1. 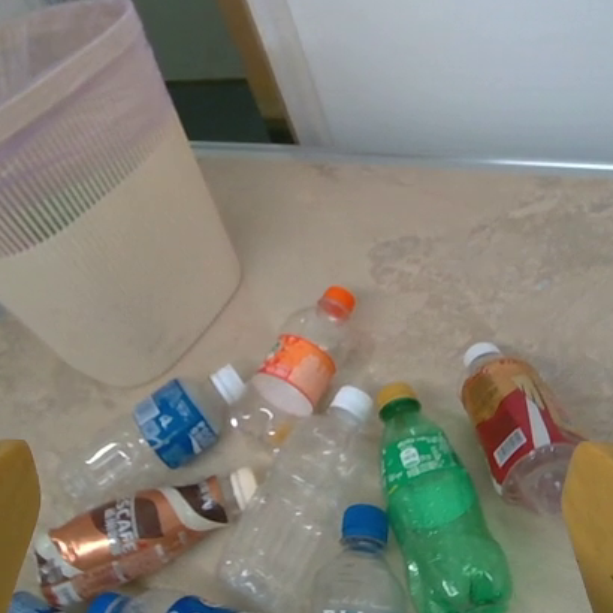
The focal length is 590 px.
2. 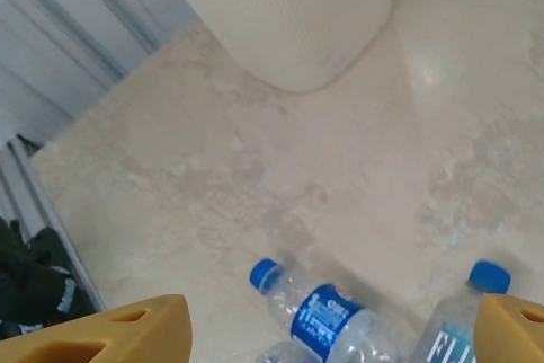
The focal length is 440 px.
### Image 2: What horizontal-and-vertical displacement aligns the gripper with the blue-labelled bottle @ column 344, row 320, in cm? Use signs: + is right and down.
[0.8, 20.1]

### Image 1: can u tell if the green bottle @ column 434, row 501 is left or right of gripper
right

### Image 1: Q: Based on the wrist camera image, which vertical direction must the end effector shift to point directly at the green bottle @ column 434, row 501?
down

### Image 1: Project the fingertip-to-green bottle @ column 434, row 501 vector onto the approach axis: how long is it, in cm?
18.7

